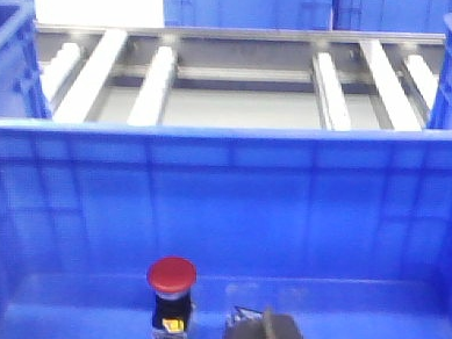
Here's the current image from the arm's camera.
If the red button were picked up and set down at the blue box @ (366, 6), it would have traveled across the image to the right.
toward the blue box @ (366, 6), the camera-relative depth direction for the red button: farther
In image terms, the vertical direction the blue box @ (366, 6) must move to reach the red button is down.
